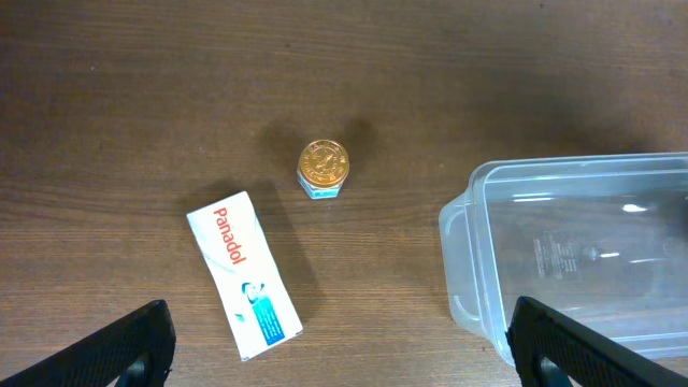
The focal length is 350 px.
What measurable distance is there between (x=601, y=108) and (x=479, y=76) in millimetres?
139

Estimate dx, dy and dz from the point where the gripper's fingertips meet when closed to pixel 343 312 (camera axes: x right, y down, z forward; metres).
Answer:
(-0.001, 0.067, 0.203)

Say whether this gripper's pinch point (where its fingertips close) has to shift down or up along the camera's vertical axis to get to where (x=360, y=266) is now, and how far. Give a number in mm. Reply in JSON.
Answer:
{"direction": "down", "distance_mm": 30}

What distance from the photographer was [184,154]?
31.8 cm

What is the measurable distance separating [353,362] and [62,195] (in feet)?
0.942

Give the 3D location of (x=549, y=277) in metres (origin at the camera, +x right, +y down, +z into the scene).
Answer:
(0.190, 0.078, 0.323)

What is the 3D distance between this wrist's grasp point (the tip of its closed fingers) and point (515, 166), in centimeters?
19.0

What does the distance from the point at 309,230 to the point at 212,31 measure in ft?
0.743

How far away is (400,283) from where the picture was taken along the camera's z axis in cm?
30.9

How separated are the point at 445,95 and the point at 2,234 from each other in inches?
16.43

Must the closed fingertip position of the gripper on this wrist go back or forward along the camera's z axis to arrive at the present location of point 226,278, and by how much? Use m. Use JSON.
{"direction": "forward", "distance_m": 0.170}

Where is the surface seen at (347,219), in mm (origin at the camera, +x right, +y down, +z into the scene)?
(2, 23, 318)

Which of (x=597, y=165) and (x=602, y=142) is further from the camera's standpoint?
(x=602, y=142)

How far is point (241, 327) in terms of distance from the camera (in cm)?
25.8

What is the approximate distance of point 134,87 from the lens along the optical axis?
33.0 centimetres

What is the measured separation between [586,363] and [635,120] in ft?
1.398

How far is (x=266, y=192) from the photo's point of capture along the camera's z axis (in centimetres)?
31.7

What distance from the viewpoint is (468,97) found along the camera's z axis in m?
0.363

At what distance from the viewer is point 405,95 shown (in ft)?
1.169

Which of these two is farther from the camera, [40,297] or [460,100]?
[460,100]

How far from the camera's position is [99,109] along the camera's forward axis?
321 mm

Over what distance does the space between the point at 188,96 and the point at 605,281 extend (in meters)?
0.435

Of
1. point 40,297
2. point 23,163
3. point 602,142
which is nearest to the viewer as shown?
point 40,297

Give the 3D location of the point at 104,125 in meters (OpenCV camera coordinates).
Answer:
(-0.222, -0.064, 0.318)

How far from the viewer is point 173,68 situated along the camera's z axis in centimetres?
33.8

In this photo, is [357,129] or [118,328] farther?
[357,129]

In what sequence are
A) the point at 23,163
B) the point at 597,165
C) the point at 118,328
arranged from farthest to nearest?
the point at 23,163 → the point at 597,165 → the point at 118,328
